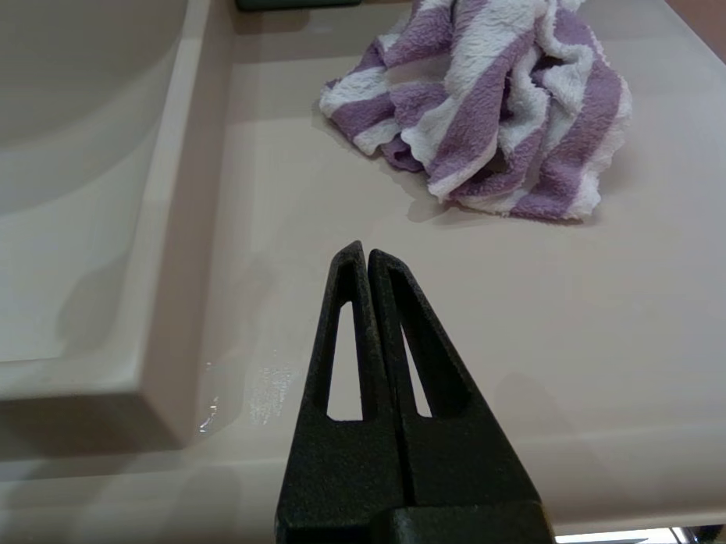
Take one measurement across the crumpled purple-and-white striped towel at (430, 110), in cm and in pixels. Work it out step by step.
Physical size ≈ 17.3 cm
Endpoints: (321, 110), (631, 110)
Apparent size = 631 - 321 = 310 px
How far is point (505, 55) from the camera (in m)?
0.241
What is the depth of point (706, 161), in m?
0.288
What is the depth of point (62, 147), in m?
0.395
